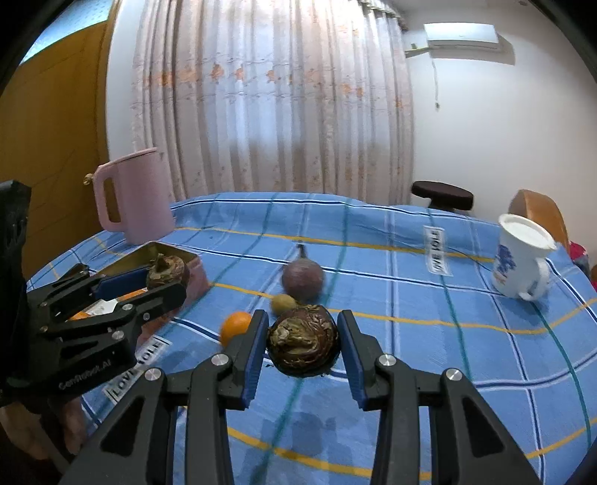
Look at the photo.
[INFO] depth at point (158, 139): 79.6 cm
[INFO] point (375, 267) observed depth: 31.3 cm
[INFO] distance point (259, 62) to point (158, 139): 72.8 cm
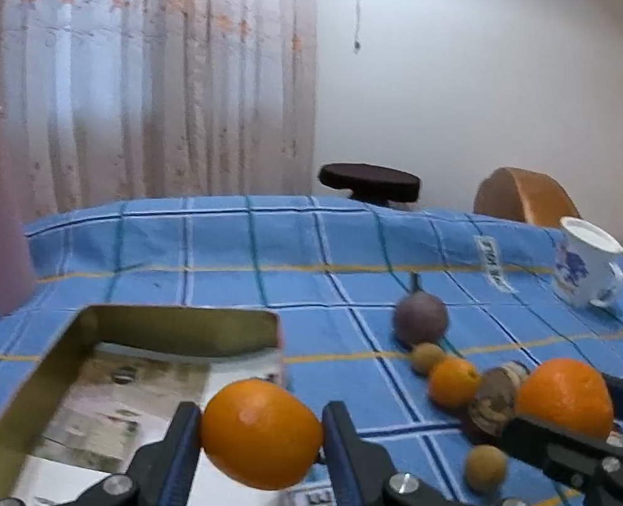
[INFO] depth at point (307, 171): 254.0 cm
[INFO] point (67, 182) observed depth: 97.3 cm
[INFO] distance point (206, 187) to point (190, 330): 142.4 cm
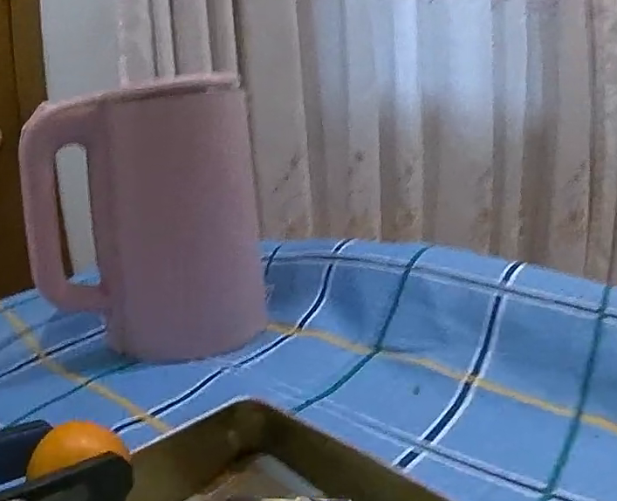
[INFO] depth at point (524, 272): 38.5 cm
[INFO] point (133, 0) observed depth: 84.1 cm
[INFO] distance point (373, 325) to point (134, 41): 71.8 cm
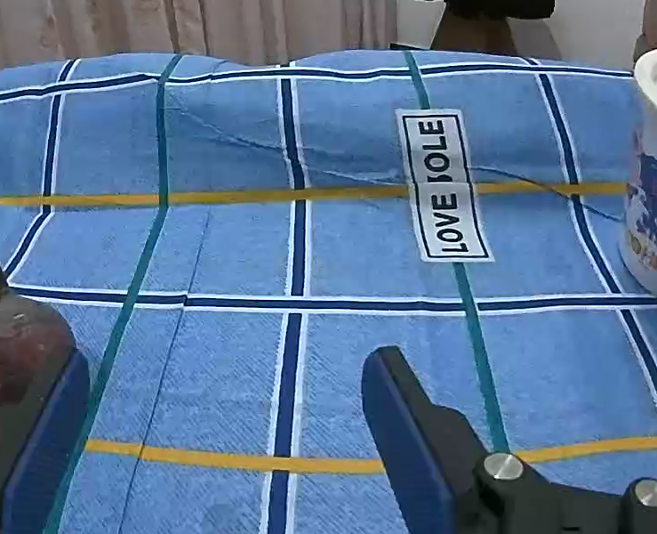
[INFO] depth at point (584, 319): 22.6 cm
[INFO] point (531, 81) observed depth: 29.2 cm
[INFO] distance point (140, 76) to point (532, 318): 26.1 cm
